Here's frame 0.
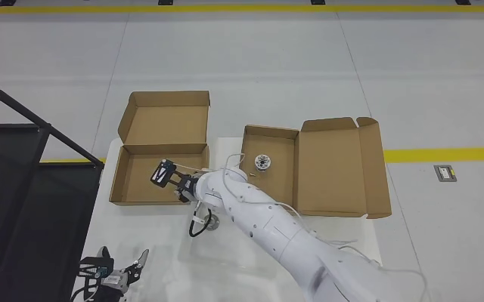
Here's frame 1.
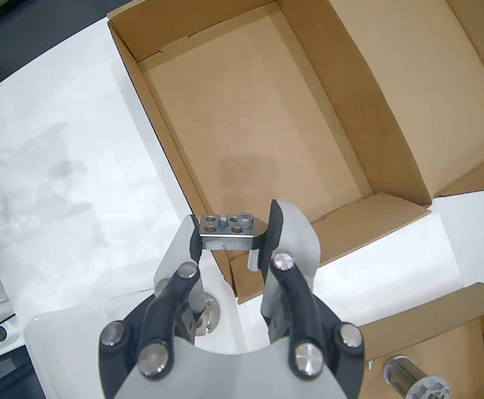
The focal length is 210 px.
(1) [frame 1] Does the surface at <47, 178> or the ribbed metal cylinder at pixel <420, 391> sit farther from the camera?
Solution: The surface at <47, 178>.
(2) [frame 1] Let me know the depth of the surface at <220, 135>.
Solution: 268 mm.
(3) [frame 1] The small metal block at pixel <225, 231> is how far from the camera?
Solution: 115 mm.
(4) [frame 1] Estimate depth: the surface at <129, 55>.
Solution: 236 mm.
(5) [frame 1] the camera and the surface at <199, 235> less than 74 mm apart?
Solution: No.
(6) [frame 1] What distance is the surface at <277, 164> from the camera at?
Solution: 268 mm.
